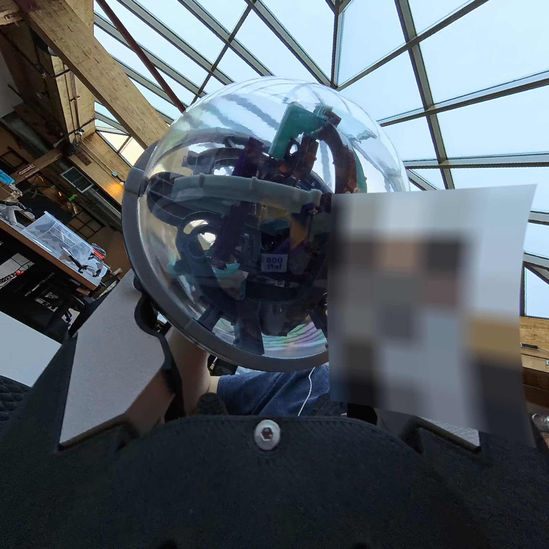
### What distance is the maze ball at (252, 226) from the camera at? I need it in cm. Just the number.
9.6

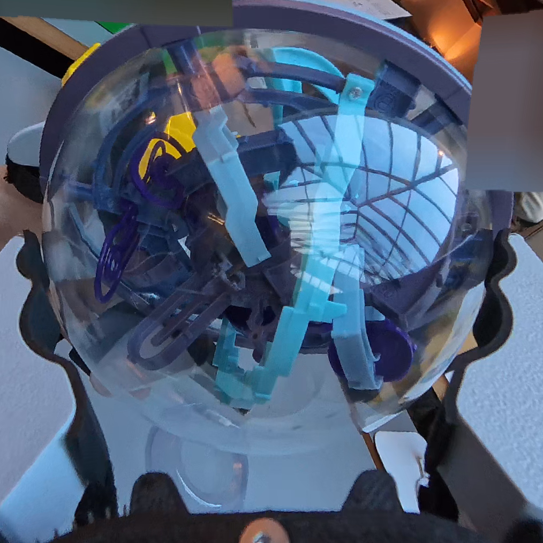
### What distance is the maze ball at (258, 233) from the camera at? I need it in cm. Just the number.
11.4

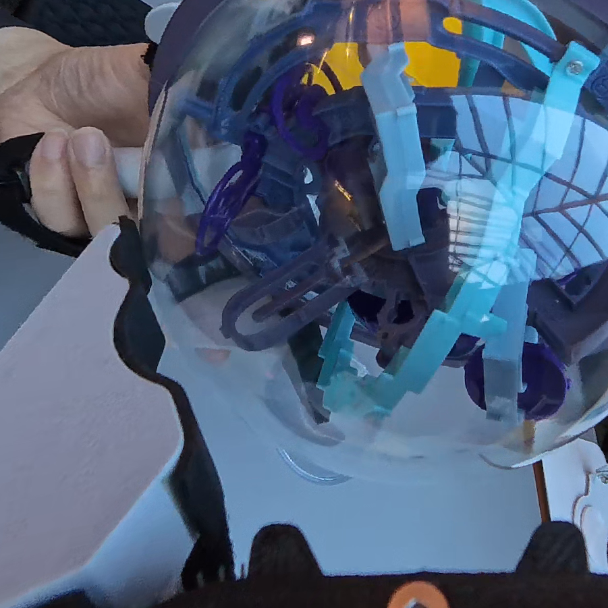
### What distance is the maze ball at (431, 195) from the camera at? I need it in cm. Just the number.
11.5

